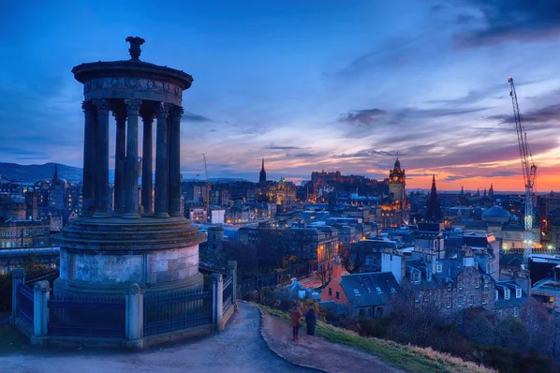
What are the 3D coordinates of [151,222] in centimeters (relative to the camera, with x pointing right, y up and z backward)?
(-518, -145, -1853)

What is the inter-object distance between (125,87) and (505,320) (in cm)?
3529

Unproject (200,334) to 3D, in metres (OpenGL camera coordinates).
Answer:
(-2.87, -5.35, -16.72)

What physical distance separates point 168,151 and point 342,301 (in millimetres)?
27289

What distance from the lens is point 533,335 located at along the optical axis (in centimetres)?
3801

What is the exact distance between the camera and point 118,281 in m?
17.4

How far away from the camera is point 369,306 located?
42730 millimetres

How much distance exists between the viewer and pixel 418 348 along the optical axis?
1924 centimetres

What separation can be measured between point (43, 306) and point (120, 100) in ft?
28.6

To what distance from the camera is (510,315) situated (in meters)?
41.9

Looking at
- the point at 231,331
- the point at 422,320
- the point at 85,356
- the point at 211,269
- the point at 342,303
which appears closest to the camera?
the point at 85,356

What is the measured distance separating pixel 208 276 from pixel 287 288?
30.6 meters

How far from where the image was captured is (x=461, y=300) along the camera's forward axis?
153ft

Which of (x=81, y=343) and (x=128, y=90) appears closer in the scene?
(x=81, y=343)

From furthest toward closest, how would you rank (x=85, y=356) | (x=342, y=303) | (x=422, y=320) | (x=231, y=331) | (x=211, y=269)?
(x=342, y=303) > (x=422, y=320) > (x=211, y=269) > (x=231, y=331) > (x=85, y=356)

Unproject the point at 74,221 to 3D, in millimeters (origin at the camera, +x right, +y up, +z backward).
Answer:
(-8390, -1434, -18813)

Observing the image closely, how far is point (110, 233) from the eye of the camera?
1736cm

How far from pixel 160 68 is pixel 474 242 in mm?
65356

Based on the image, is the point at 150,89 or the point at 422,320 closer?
the point at 150,89

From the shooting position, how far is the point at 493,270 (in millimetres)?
60700

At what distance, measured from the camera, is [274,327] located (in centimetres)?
1827

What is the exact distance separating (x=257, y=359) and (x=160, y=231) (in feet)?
21.0

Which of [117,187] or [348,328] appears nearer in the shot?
[117,187]
